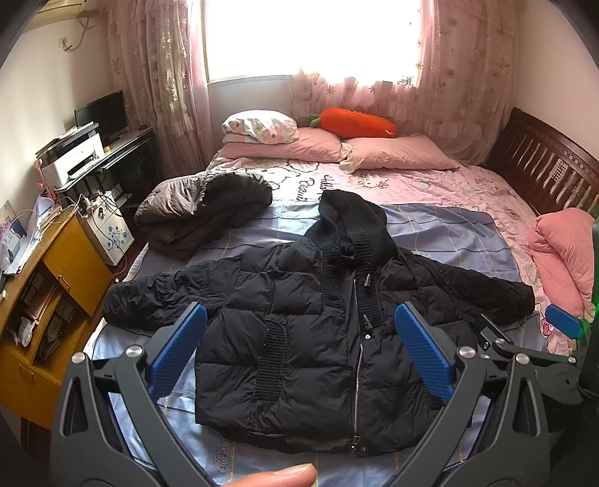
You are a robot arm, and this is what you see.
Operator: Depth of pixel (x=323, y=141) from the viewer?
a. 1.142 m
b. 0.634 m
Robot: a
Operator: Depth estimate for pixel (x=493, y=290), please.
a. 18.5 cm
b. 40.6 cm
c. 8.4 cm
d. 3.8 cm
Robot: b
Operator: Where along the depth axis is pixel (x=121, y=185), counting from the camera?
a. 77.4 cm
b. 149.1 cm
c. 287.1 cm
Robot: b
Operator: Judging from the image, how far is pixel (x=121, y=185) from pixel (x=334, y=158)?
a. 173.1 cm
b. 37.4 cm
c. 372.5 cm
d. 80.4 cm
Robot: a
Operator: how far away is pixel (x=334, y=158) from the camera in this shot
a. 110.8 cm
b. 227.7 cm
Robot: a
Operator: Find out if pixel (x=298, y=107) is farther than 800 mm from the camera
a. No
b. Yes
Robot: b
